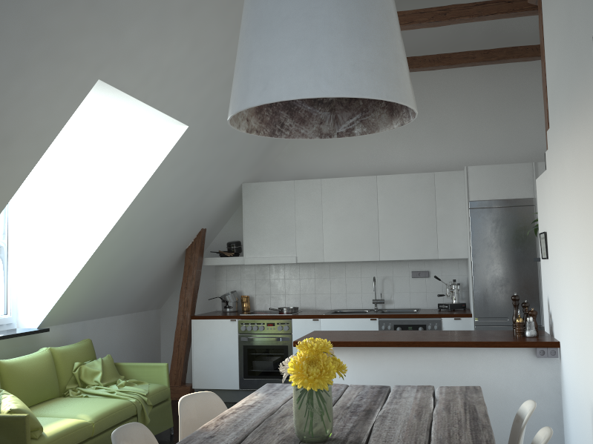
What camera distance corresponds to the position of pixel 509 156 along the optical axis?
7163 millimetres

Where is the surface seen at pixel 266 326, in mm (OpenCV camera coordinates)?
(-311, 1093, 6891)

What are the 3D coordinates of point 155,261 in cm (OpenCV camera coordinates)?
(-146, 41, 677)

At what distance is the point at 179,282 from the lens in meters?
7.91

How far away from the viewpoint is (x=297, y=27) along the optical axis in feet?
7.06

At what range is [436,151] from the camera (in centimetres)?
734

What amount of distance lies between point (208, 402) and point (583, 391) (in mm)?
1906

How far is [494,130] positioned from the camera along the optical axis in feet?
23.7

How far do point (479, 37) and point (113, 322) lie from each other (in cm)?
504

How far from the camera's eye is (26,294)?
5.61 metres

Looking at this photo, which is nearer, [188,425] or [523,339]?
[188,425]

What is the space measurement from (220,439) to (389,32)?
1590mm

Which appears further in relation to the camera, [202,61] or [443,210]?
[443,210]

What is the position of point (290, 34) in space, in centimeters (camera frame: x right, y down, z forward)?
(-2, -62, 216)

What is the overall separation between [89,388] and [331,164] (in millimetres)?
3687

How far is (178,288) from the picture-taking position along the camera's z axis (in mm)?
7935

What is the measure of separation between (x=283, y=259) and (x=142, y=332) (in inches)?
72.9

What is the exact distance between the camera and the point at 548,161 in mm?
4184

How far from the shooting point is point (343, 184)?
7.08 m

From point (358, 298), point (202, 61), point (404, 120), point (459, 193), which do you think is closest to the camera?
point (404, 120)

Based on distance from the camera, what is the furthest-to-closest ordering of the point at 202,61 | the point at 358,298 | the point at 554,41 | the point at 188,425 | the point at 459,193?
the point at 358,298 → the point at 459,193 → the point at 202,61 → the point at 554,41 → the point at 188,425

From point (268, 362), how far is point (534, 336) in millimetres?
3229

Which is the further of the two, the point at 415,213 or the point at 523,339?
the point at 415,213
